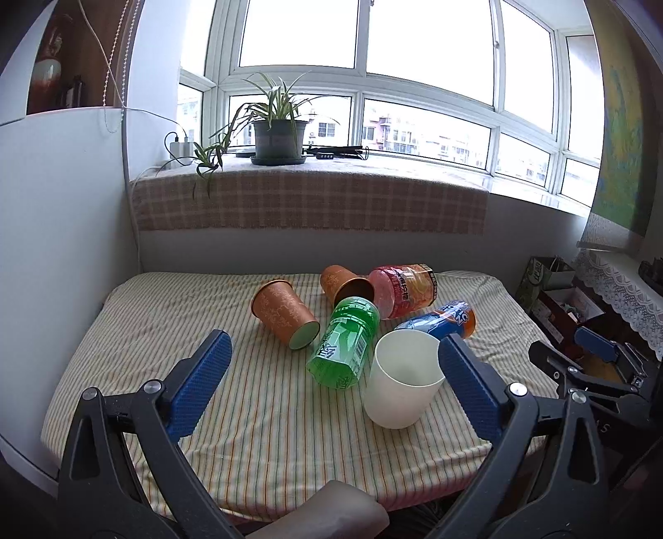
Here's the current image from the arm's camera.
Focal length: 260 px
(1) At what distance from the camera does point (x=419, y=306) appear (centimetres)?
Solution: approx. 38.6 centimetres
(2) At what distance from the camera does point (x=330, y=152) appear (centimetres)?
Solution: approx. 85.3 centimetres
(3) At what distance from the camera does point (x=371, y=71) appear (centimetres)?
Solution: approx. 103.9 centimetres
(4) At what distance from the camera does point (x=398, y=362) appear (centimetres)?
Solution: approx. 26.0 centimetres
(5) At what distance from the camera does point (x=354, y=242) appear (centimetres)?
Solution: approx. 59.9 centimetres
